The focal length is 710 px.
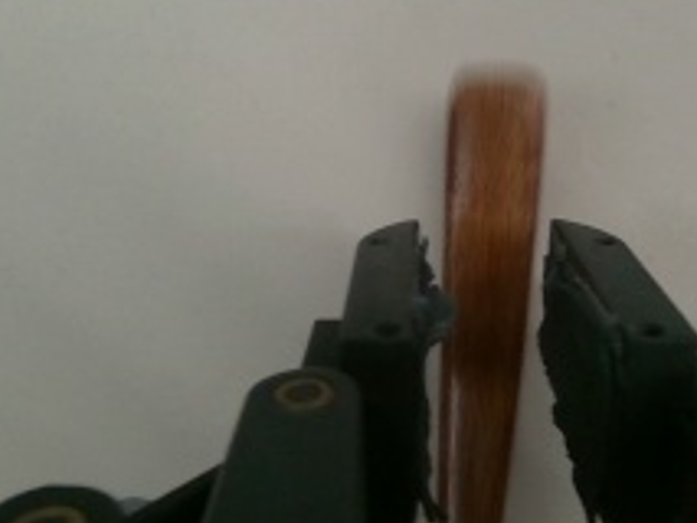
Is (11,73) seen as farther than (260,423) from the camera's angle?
Yes

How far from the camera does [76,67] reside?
155 mm

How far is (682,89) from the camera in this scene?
0.126 meters

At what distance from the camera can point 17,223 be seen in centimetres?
15.5

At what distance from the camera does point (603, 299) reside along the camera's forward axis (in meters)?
0.079

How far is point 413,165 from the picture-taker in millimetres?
137

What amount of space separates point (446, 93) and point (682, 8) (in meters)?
0.047

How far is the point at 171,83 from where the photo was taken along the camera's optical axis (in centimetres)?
15.0

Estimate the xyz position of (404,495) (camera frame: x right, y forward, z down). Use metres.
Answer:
(0.006, 0.077, 0.025)

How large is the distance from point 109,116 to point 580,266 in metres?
0.106

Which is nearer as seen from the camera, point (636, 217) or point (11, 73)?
point (636, 217)

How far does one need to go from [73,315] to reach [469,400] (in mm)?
88

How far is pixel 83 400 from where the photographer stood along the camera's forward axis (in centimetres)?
14.8

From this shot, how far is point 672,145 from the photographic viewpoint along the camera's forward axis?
0.125 m

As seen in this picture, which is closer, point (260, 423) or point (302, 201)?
point (260, 423)

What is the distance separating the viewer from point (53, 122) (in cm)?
15.5

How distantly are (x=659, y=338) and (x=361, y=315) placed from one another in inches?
1.27

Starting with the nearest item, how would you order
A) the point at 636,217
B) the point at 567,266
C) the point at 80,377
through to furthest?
the point at 567,266 → the point at 636,217 → the point at 80,377

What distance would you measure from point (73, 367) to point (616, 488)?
0.368 ft

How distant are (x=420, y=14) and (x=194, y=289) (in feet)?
0.231

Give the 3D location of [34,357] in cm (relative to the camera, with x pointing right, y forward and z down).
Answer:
(-6.3, 15.2, 1.9)

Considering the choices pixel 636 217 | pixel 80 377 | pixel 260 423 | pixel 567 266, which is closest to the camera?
pixel 260 423

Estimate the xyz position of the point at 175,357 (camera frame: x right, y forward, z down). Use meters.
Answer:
(-0.033, 0.144, 0.019)
